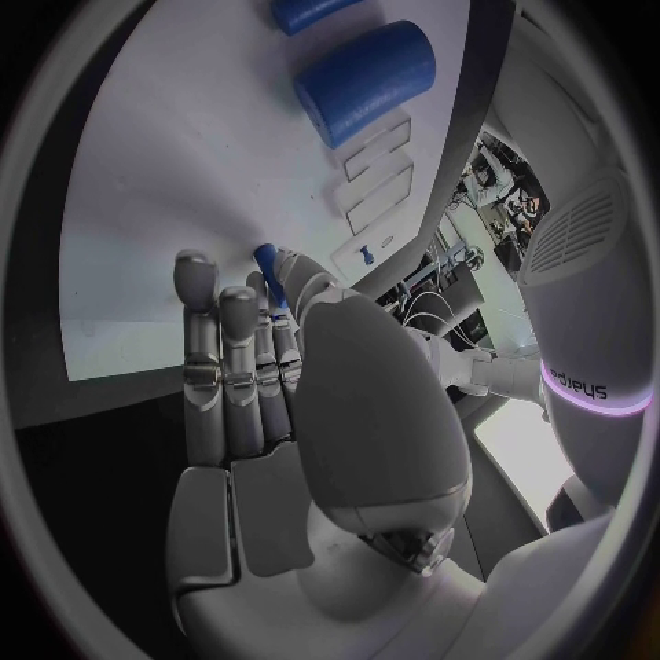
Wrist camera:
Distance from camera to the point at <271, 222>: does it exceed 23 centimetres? No
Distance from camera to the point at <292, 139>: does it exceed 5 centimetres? Yes
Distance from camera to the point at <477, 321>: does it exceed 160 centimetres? Yes
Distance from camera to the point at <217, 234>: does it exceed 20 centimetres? No
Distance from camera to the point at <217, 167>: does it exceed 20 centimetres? No
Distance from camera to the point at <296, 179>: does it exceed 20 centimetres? No
